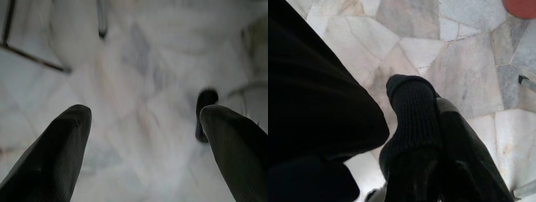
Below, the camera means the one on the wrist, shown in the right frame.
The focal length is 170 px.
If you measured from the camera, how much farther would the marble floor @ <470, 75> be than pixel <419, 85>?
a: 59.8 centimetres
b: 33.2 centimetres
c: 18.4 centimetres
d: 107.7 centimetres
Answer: a
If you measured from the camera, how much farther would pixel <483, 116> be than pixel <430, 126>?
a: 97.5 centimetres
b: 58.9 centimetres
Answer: b
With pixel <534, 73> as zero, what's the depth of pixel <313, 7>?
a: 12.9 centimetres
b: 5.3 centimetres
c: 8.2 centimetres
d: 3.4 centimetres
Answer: a
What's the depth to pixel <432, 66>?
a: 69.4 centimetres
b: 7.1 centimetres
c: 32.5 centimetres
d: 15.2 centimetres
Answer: a
